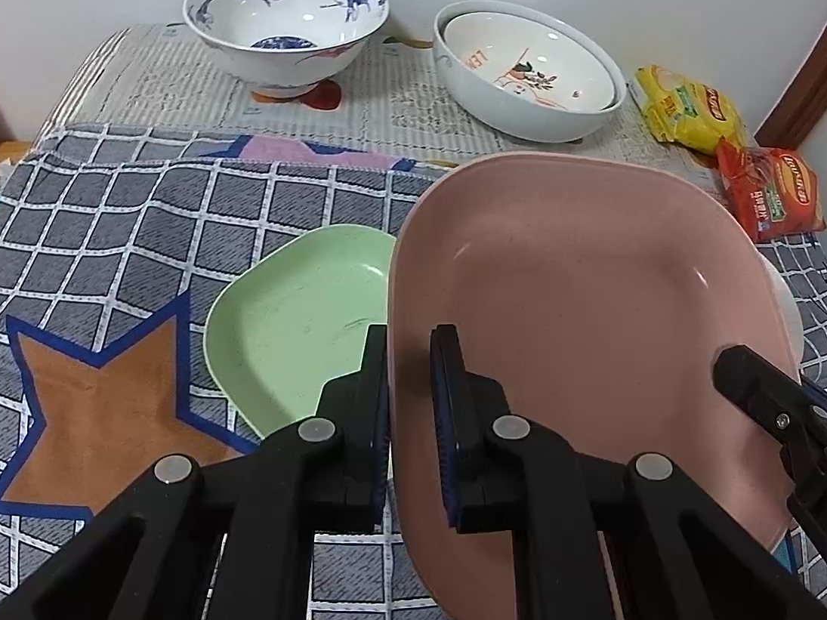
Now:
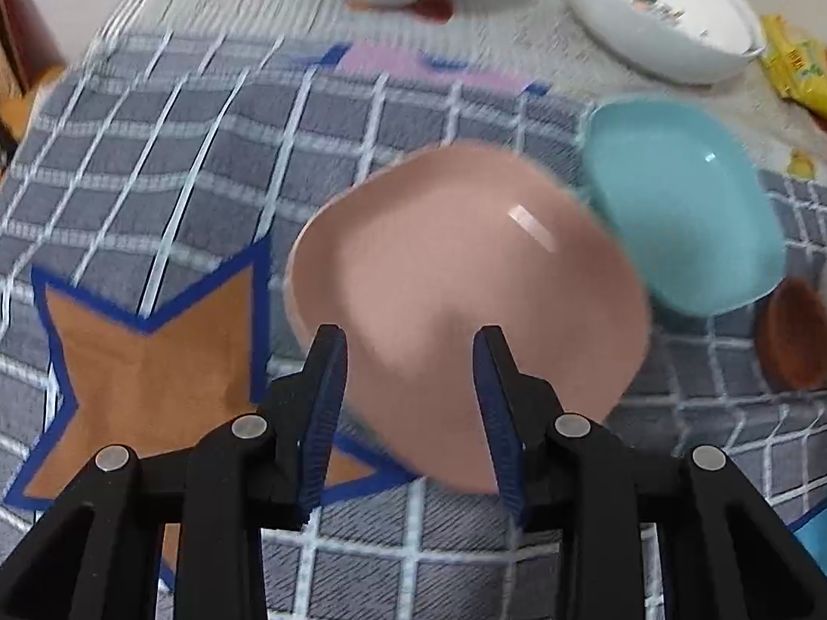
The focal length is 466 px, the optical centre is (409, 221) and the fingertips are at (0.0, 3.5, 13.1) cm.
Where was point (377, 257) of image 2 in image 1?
[278, 307]
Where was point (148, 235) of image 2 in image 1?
[97, 291]
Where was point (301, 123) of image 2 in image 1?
[211, 204]
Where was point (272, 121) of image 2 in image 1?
[188, 204]
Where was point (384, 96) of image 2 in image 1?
[276, 179]
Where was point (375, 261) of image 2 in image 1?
[277, 310]
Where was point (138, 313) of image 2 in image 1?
[91, 350]
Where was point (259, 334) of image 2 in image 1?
[182, 366]
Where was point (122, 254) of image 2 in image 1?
[78, 305]
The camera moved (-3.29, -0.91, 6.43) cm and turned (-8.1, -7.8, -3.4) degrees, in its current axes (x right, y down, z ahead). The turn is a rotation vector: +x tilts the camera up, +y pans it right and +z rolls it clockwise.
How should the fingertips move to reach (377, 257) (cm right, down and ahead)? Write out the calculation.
Match in image 1: (278, 307)
Lens distortion: too large to triangulate
Depth ≈ 20.4 cm
Right of the camera = (x − centre x) × depth ÷ focal length = (377 − 409) × 20.4 ÷ 466 = -1.4 cm
Down from the camera = (y − centre y) × depth ÷ focal length = (257 − 221) × 20.4 ÷ 466 = 1.6 cm
From the fingertips = (right, down, depth) − fingertips = (-1.4, 1.6, 20.4) − (0.0, 3.5, 13.1) = (-1.4, -1.9, 7.3) cm
Would the fingertips close on that exact spot? no
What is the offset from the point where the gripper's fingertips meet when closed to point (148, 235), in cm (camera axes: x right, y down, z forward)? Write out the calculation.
Match in image 1: (97, 291)
Lens distortion: too large to triangulate
Depth ≈ 19.5 cm
Right of the camera ≈ -12.3 cm
Down from the camera ≈ 0.6 cm
From the fingertips = (right, down, depth) − fingertips = (-12.3, 0.6, 19.5) − (0.0, 3.5, 13.1) = (-12.3, -2.9, 6.4) cm
Would the fingertips close on that exact spot? no
